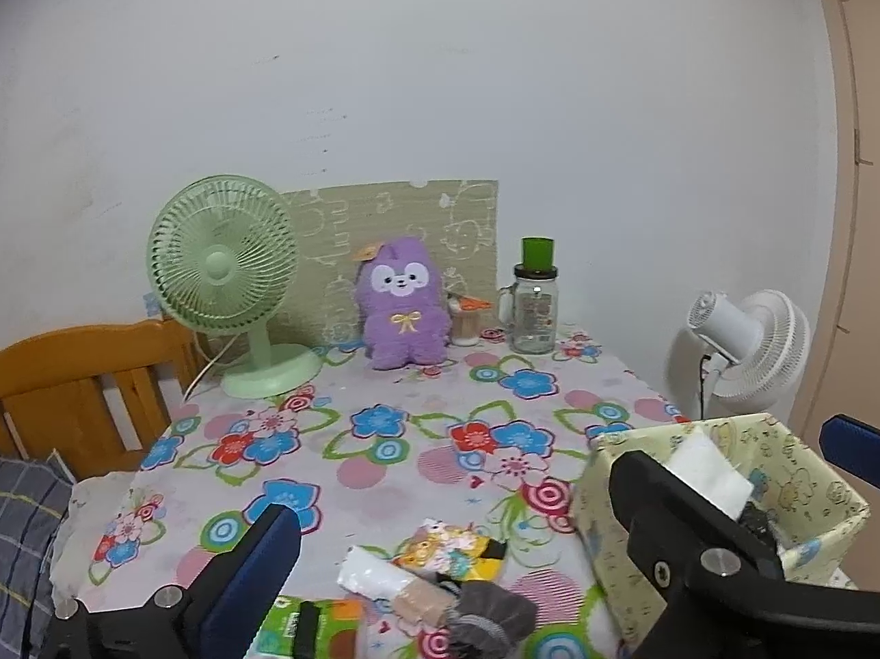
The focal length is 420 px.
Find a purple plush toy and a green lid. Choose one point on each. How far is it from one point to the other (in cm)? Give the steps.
Purple plush toy: at (403, 308), depth ≈ 62.2 cm
Green lid: at (537, 254), depth ≈ 62.1 cm
Gap across the image ≈ 22.1 cm
Depth gap = 62.2 − 62.1 = 0.1 cm
Total distance = √(gap across the image² + depth gap²) = √(22.1² + 0.1²) = 22.1 cm
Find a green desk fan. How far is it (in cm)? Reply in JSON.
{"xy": [225, 281], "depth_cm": 44.1}
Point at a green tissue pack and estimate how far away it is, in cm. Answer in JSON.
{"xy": [314, 632], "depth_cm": 23.0}
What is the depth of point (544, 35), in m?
0.553
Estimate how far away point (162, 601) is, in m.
0.061
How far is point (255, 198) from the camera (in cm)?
42.1
